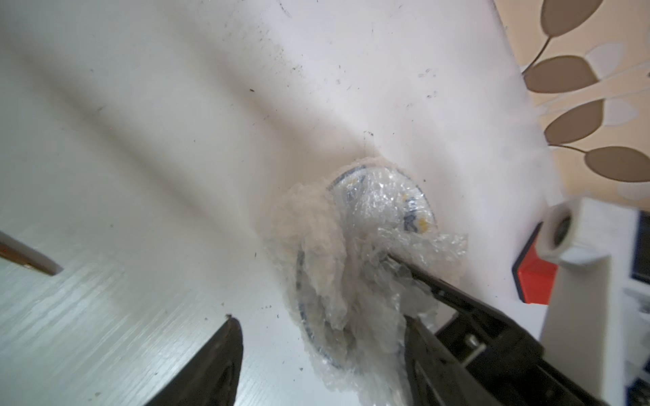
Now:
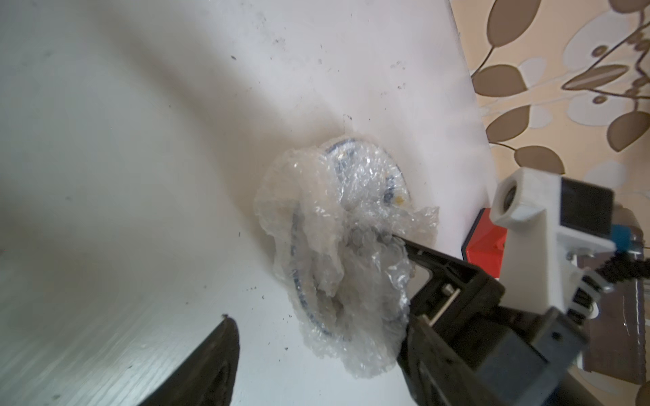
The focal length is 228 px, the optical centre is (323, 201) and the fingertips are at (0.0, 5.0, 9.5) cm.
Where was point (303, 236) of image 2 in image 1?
[305, 273]
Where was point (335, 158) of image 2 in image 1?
[344, 188]
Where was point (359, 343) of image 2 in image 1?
[371, 384]
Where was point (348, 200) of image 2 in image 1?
[362, 227]
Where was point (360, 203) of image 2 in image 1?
[376, 230]
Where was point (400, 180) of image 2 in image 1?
[422, 201]
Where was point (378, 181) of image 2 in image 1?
[395, 206]
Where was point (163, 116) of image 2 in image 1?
[187, 149]
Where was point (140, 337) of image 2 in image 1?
[165, 347]
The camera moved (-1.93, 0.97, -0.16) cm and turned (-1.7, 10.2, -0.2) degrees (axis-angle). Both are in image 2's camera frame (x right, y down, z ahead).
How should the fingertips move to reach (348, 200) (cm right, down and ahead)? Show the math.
Same point in image 1: (362, 227)
Lens distortion: small
Without the rotation = (362, 227) rotated by (1.7, -10.2, 0.2) degrees = (321, 220)
Disparity in x = 321 - 348 = -27 px
Pixels from centre = 321 - 323 = -2 px
Depth = (focal length * move right - pixels from centre * move ahead) / disparity = (228 * (-1.93) - (-2) * (-0.16)) / (-27) = (-440.04 - 0.32) / (-27) = -440.36 / (-27) = 16.3 cm
Right of the camera = (x - centre x) * depth / focal length = (348 - 323) * 16.3 / 228 = 1.8 cm
Down from the camera = (y - centre y) * depth / focal length = (200 - 201) * 16.3 / 228 = -0.1 cm
From the fingertips = (right, down, depth) - fingertips = (1.8, -0.1, 16.3) - (0.0, 5.0, 9.5) = (1.8, -5.1, 6.8) cm
Would the fingertips close on that exact spot? no
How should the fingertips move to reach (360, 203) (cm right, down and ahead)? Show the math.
Same point in image 1: (376, 230)
Lens distortion: small
Without the rotation = (376, 230) rotated by (1.7, -10.2, 0.2) degrees = (334, 223)
Disparity in x = 334 - 360 = -26 px
Pixels from centre = 334 - 323 = 11 px
Depth = (focal length * move right - pixels from centre * move ahead) / disparity = (228 * (-1.93) - 11 * (-0.16)) / (-26) = (-440.04 - (-1.76)) / (-26) = -438.28 / (-26) = 16.9 cm
Right of the camera = (x - centre x) * depth / focal length = (360 - 323) * 16.9 / 228 = 2.7 cm
Down from the camera = (y - centre y) * depth / focal length = (203 - 201) * 16.9 / 228 = 0.1 cm
From the fingertips = (right, down, depth) - fingertips = (2.7, 0.1, 16.9) - (0.0, 5.0, 9.5) = (2.7, -4.9, 7.4) cm
Would the fingertips close on that exact spot? no
